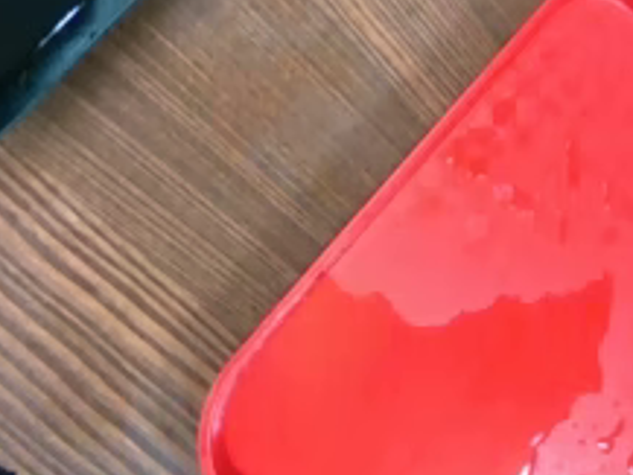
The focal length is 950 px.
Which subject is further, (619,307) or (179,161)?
(619,307)

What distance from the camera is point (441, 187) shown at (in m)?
0.408

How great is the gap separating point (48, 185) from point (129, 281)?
0.151ft

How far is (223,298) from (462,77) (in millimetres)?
136

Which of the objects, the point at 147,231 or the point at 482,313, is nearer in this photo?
the point at 147,231

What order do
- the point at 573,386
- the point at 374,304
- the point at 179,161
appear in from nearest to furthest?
the point at 179,161
the point at 374,304
the point at 573,386

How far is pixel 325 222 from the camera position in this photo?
0.395 meters

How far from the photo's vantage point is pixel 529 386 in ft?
1.467

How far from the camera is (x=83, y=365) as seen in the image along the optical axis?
37.5 cm

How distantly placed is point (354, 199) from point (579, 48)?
0.126 meters

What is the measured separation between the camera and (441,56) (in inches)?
15.64

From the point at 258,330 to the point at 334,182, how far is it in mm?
67

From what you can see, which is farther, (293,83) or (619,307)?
(619,307)

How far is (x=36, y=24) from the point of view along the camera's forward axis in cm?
33.8

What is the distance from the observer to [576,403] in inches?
18.06

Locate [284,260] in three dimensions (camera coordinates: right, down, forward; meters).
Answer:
(-0.011, 0.009, 0.392)

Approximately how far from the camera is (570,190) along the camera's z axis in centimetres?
43.2

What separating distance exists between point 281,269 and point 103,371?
76mm

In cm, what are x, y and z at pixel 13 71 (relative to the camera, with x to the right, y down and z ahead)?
(-10.0, -5.6, 33.8)

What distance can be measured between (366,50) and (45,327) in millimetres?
159

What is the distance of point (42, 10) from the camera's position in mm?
338

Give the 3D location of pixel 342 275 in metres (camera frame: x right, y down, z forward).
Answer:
(0.012, 0.015, 0.400)

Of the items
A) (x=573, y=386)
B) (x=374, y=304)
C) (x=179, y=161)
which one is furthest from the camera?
(x=573, y=386)
